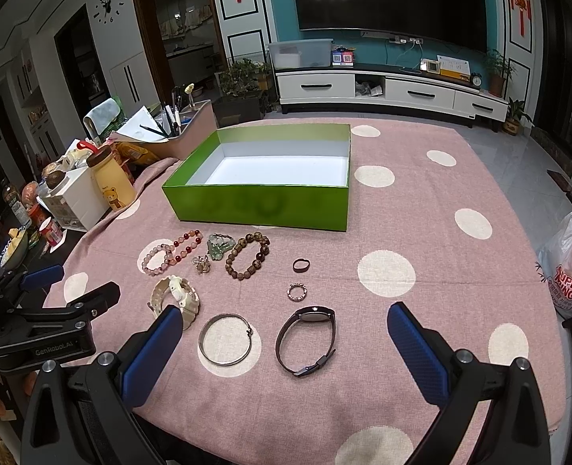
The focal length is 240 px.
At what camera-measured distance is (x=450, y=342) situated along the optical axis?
0.198m

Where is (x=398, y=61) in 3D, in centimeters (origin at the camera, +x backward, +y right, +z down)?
(-155.5, 96.7, -147.6)

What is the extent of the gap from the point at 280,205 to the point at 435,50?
2247mm

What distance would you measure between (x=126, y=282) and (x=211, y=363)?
198 mm

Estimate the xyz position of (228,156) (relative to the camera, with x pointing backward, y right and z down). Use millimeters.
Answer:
(-514, -127, -169)

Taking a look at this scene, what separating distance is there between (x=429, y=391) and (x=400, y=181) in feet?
1.282

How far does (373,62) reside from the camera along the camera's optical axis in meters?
1.632

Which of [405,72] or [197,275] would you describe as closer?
[197,275]

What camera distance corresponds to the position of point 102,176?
0.392 m

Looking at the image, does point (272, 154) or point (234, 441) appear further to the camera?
point (272, 154)

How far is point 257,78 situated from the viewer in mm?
1780

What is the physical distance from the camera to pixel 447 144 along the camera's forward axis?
478 millimetres

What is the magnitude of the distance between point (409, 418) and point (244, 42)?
2439 millimetres

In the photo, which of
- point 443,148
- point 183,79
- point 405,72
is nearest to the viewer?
point 443,148

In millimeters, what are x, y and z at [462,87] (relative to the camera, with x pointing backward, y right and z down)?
(-1297, 1394, -1155)

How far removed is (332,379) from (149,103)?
10.121 ft

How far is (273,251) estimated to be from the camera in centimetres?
32.0

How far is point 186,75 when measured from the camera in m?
2.672

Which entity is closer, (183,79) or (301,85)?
(301,85)

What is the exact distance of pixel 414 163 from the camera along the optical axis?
0.429 meters

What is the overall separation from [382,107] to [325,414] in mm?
2042

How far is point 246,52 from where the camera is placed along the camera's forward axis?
173.7 centimetres

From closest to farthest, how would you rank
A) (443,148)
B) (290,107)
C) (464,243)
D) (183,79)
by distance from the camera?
(464,243), (443,148), (290,107), (183,79)
